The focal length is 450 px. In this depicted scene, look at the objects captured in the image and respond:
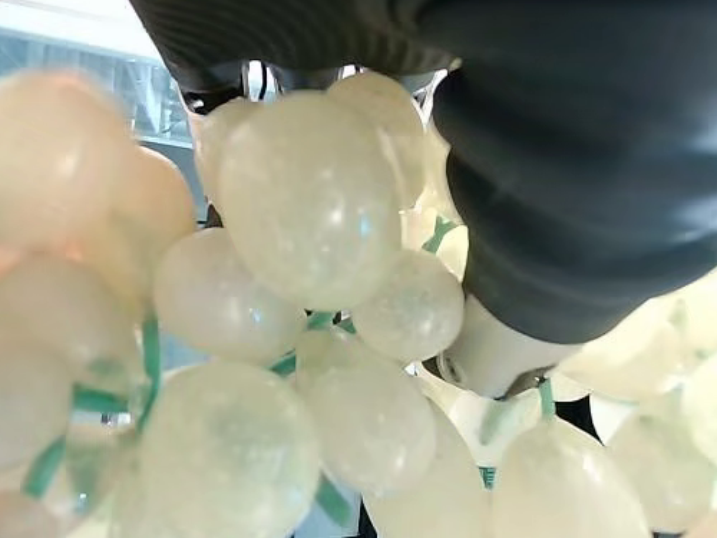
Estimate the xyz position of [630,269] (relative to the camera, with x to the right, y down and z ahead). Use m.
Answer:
(0.038, 0.000, 0.064)

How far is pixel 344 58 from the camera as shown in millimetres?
78

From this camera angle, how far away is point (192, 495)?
71mm

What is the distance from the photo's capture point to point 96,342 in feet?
0.257

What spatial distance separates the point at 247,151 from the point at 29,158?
1.35 inches

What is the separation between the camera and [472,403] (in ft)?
0.322

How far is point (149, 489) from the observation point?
0.242ft

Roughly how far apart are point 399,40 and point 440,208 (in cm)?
3.3

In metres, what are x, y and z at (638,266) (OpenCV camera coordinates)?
(0.039, 0.000, 0.063)

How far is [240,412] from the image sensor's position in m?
0.075

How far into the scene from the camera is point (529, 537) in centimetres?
8.7

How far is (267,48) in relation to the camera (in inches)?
2.99

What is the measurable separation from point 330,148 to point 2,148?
2.02 inches

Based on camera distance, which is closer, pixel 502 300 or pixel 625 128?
pixel 625 128

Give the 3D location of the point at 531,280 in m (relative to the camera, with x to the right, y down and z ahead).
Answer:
(0.027, 0.002, 0.071)

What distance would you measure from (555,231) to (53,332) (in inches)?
3.18

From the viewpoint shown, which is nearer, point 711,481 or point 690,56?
point 690,56

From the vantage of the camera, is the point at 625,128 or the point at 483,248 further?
the point at 483,248

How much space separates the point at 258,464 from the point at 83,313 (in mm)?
40

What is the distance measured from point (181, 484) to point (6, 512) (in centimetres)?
2.6

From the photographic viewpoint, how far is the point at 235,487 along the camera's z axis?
71mm
